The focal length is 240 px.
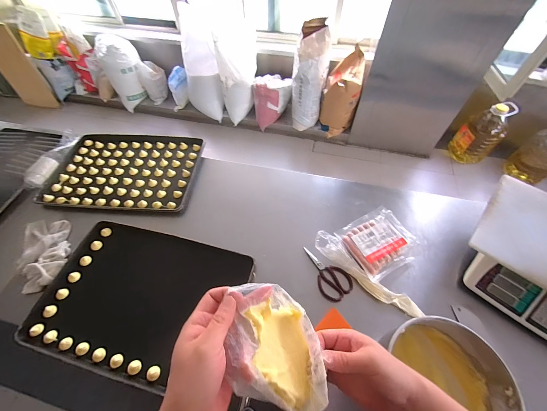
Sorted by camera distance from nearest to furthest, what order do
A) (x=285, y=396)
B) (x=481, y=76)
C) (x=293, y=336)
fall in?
(x=285, y=396), (x=293, y=336), (x=481, y=76)

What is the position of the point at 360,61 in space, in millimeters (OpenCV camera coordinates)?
(678, -1120, 1882)

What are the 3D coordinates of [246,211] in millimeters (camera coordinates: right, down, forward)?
(-107, 25, 974)

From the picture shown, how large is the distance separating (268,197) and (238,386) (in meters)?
0.75

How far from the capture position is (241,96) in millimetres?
2233

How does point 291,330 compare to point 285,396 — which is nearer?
point 285,396

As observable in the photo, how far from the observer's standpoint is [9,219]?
93.6 centimetres

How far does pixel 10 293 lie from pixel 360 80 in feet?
7.51

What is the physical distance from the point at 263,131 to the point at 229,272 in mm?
1982

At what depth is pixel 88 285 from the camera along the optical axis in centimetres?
78.0

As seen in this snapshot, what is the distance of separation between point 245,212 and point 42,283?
68.0 centimetres

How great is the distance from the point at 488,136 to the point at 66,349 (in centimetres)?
311.2

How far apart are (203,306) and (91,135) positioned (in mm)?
1278

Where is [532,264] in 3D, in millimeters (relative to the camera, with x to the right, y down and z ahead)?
(714, 162, 665)

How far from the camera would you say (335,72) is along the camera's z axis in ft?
6.64

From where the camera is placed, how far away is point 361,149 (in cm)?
236.0

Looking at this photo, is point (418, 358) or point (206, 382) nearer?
point (206, 382)

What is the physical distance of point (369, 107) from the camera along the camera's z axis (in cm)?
208.3

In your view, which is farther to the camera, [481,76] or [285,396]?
[481,76]

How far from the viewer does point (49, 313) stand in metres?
0.72

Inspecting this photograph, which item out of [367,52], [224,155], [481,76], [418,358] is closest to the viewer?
[418,358]

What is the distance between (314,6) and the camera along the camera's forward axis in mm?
2010

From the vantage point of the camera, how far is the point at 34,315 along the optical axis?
706mm
